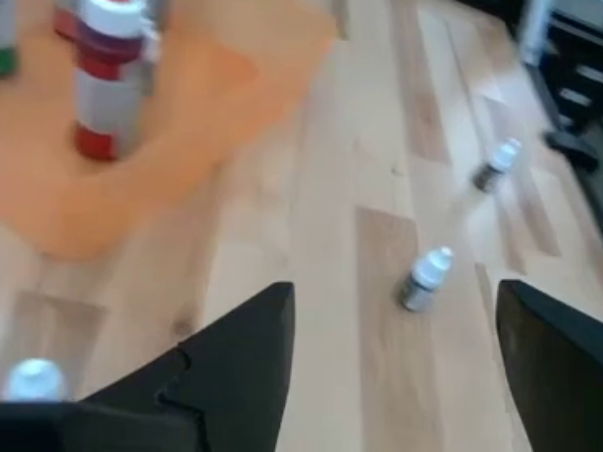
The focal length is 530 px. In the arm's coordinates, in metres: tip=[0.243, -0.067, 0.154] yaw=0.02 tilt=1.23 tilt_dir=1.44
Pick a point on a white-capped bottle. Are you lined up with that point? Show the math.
White-capped bottle: at (499, 163)
Going straight down, the gripper lands: below the picture
Gap right in the picture ≈ 0.164 m
Gap up in the picture ≈ 0.280 m
Picture right, in the arm's axes = (cos(yaw), sin(yaw)) = (cos(0.02), sin(0.02)) = (1.000, 0.020)
Picture up, in the arm's axes = (-sin(yaw), cos(yaw)) = (-0.020, 1.000)
Move = gap right × picture right + gap up × picture up = 0.164 × (1.000, 0.020) + 0.280 × (-0.020, 1.000) = (0.158, 0.283) m
Goal = tip + move = (0.243, -0.067) + (0.158, 0.283) = (0.401, 0.216) m
Length of the move = √(0.158² + 0.283²) = 0.324 m
Lined up (within 0.02 m)? 0.324 ≥ 0.02, so no
